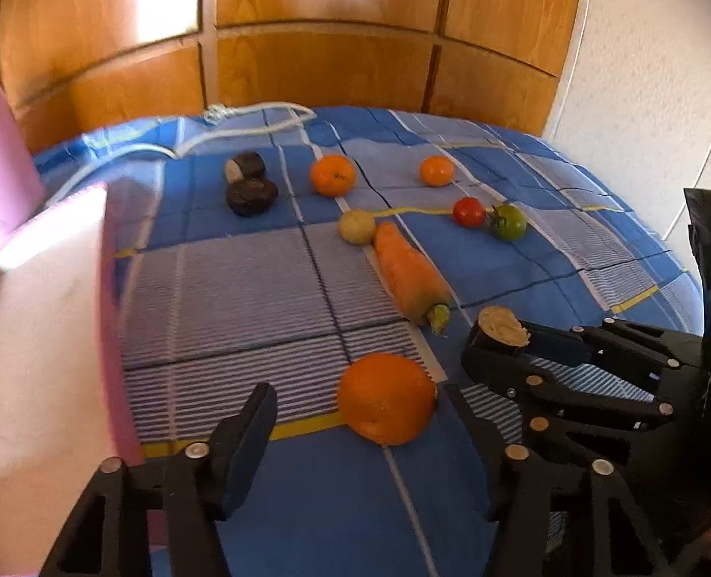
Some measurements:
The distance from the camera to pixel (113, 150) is 0.336 metres.
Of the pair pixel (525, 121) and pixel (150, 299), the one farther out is pixel (525, 121).
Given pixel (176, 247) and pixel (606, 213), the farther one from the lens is pixel (606, 213).
